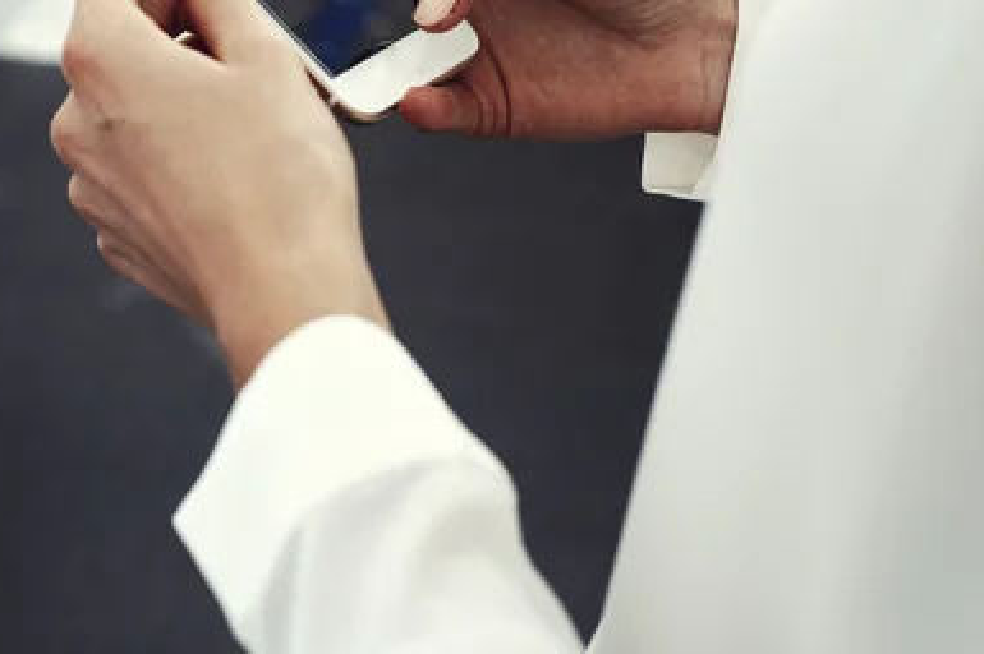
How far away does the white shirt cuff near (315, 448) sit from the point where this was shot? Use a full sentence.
From the lens, the white shirt cuff near (315, 448) is about 825 millimetres away.
